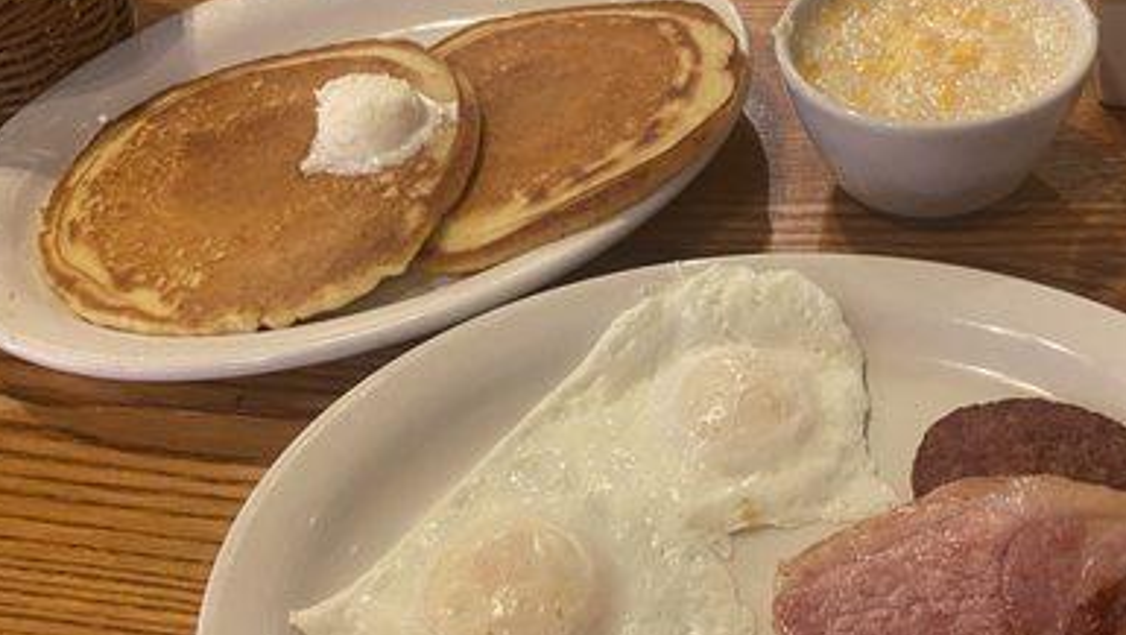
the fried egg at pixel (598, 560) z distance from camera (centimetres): 53.0
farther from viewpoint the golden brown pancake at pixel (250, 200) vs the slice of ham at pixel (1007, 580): golden brown pancake
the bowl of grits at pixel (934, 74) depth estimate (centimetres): 61.8
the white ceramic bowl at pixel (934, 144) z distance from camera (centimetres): 59.3
